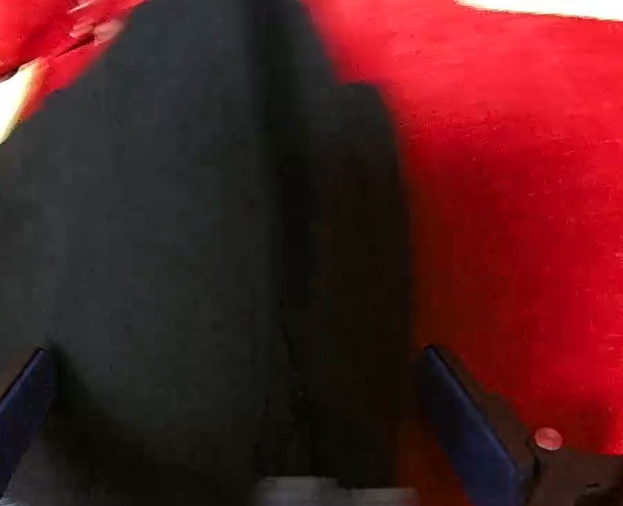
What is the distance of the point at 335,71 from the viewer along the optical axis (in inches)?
6.21

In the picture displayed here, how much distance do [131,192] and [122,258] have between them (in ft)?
0.08

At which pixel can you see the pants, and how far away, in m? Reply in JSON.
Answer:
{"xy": [160, 227], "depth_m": 0.127}

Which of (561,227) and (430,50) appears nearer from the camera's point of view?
(561,227)

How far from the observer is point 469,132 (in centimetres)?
12.6

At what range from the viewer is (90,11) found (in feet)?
1.28

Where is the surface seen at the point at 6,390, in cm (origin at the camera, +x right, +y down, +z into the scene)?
(-7.2, 3.5, 8.0)

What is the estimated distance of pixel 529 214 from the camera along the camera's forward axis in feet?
0.36

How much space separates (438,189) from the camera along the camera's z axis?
12.3 cm

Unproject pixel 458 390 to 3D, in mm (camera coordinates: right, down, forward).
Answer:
(35, 31, 91)

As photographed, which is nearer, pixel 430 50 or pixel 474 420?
pixel 474 420

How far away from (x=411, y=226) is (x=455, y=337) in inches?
1.37

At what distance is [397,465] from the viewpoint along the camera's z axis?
3.99 inches

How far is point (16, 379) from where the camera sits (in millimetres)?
86

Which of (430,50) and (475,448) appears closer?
(475,448)

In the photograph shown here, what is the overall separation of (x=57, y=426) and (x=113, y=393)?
0.083 feet

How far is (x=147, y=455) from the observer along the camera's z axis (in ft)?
0.34

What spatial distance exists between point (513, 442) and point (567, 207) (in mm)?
66
